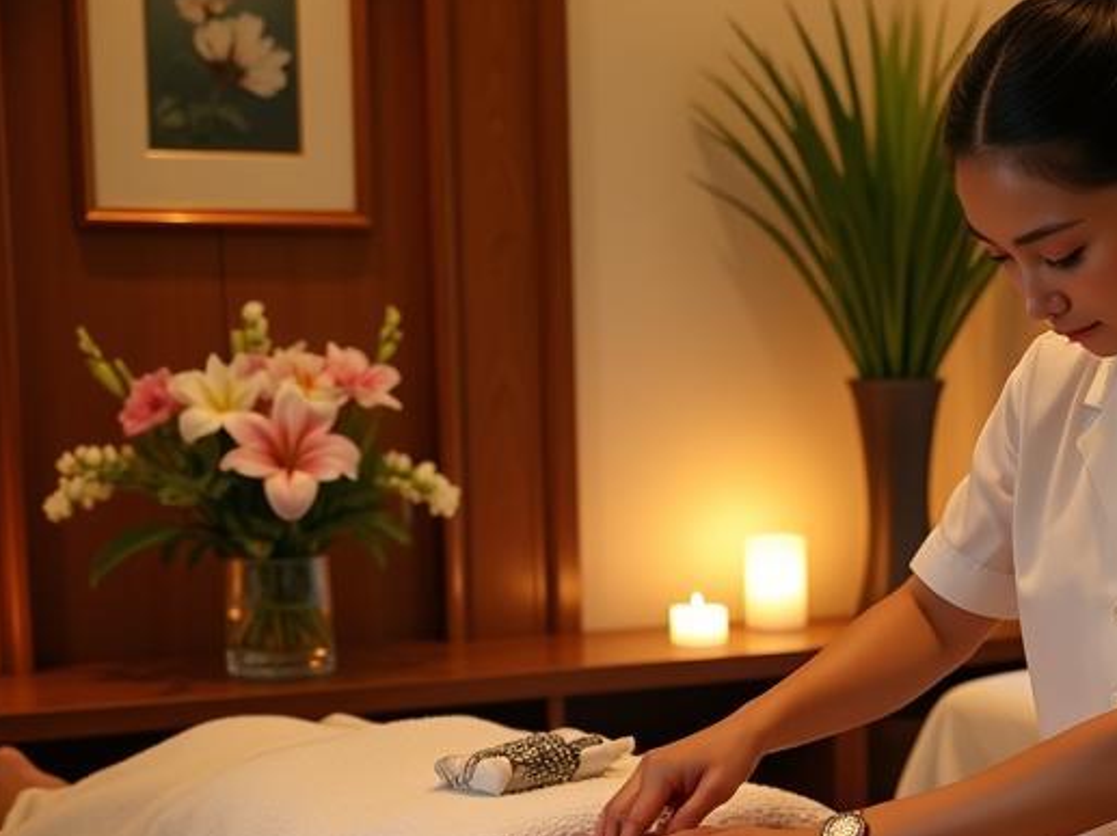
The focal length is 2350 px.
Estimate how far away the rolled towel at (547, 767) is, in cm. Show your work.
Edge pixels: (436, 780), (634, 743)
Physical size ≈ 18.4 cm
Size in pixels = √((634 − 436)² + (780 − 743)²) = 201 px
Distance = focal length × physical size / size in pixels = 2350 × 18.4 / 201 = 215.1 cm
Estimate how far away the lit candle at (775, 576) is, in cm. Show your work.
Edge pixels: (775, 532), (775, 632)
Physical size ≈ 17.7 cm
Size in pixels = 632 − 532 = 100 px
Distance = focal length × physical size / size in pixels = 2350 × 17.7 / 100 = 415.9 cm
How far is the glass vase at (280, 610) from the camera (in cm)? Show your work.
Edge pixels: (280, 559), (280, 680)
Physical size ≈ 18.4 cm
Size in pixels = 680 − 559 = 121 px
Distance = focal length × physical size / size in pixels = 2350 × 18.4 / 121 = 357.4 cm
